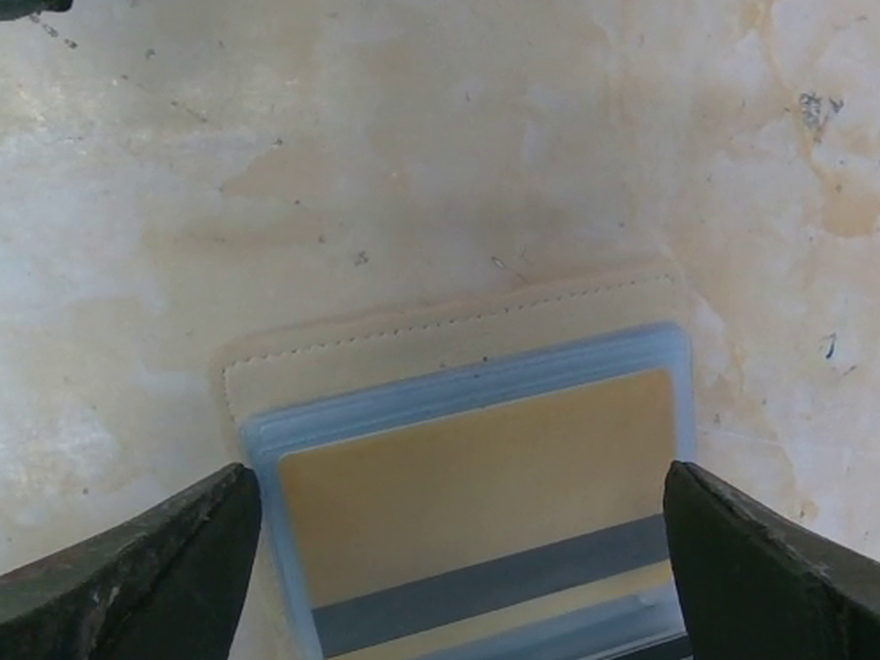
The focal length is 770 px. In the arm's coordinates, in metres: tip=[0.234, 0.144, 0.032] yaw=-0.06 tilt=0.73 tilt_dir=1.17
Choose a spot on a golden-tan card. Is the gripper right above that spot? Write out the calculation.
Golden-tan card: pixel (475, 475)
Going straight down, the gripper lands at: (447, 463)
Offset right in the image: about 0.006 m
Offset up in the image: about -0.003 m
Image right, in the arm's axes = (cos(yaw), sin(yaw)) = (cos(-0.06), sin(-0.06)) = (0.998, -0.060)
Image up, in the arm's axes = (-sin(yaw), cos(yaw)) = (0.060, 0.998)
Move = offset right * image right + offset up * image up = 0.006 * (0.998, -0.060) + (-0.003) * (0.060, 0.998) = (0.006, -0.003) m
Goal = tip + move = (0.234, 0.144) + (0.006, -0.003) = (0.240, 0.141) m
Distance to move = sqrt(0.006^2 + (-0.003)^2) = 0.007 m
Lined up (within 0.02 m)? 0.007 < 0.02, so yes
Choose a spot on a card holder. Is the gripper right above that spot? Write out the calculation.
Card holder: pixel (440, 360)
Going straight down, the gripper lands at: (447, 463)
Offset right in the image: about 0.001 m
Offset up in the image: about 0.020 m
Image right, in the arm's axes = (cos(yaw), sin(yaw)) = (cos(-0.06), sin(-0.06)) = (0.998, -0.060)
Image up, in the arm's axes = (-sin(yaw), cos(yaw)) = (0.060, 0.998)
Move = offset right * image right + offset up * image up = 0.001 * (0.998, -0.060) + 0.020 * (0.060, 0.998) = (0.002, 0.020) m
Goal = tip + move = (0.234, 0.144) + (0.002, 0.020) = (0.236, 0.164) m
Distance to move = sqrt(0.002^2 + 0.020^2) = 0.02010 m
Lined up (within 0.02 m)? 0.02010 >= 0.02, so no
